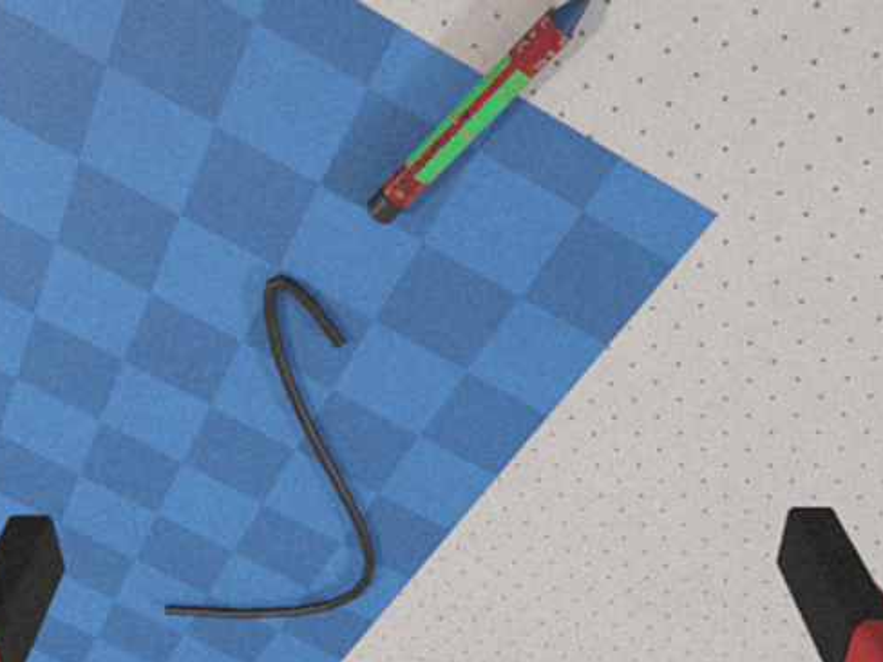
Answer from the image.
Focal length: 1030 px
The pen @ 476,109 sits 154 mm from the gripper's fingertips.
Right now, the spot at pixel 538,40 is 155 mm from the gripper tips.
